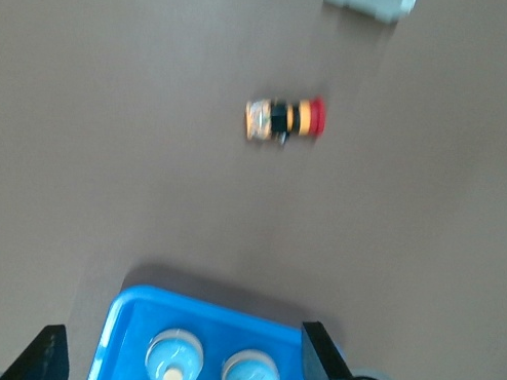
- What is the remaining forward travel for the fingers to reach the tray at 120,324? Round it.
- The tray at 120,324 is 10 in ahead.
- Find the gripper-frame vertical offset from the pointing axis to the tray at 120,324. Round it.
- Go 5 in down.
